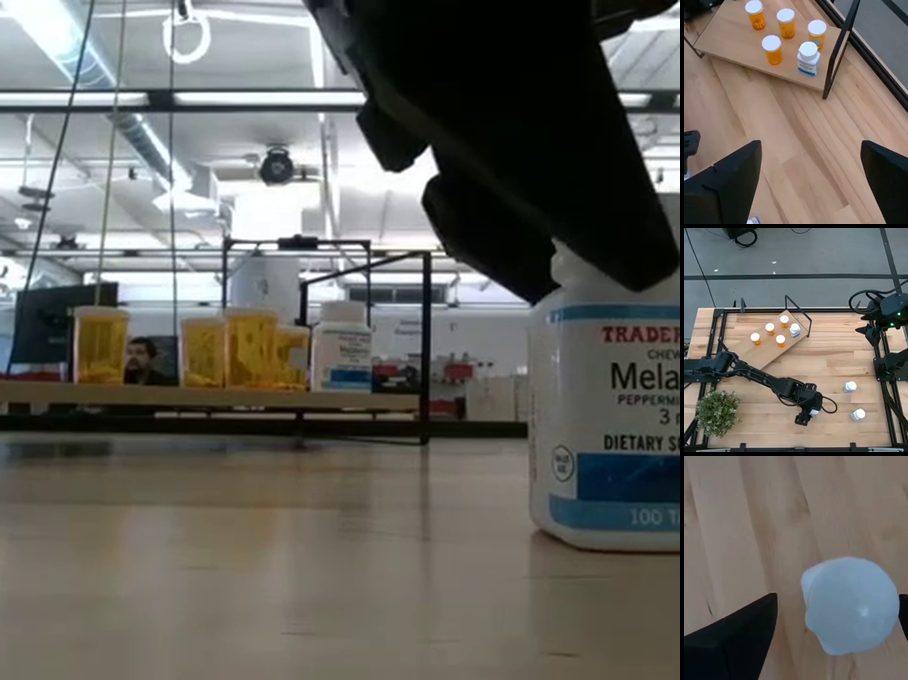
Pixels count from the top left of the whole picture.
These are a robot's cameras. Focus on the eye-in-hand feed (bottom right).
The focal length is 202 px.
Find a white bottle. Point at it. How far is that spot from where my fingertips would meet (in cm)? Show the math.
Where the fingertips would meet: at (842, 605), depth ≈ 11.0 cm
White bottle: at (850, 604), depth ≈ 8.6 cm
Ahead = object depth − fingertip depth = 8.6 − 11.0 = -2.4 cm
Right of the fingertips ≈ 0.1 cm
Down from the fingertips ≈ -0.4 cm
Straight-line distance = √(ahead² + right² + down²) = √((-2.4)² + 0.1² + (-0.4)²) = 2.4 cm
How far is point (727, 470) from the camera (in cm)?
17.6
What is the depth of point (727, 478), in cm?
17.5
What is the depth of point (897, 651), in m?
0.164
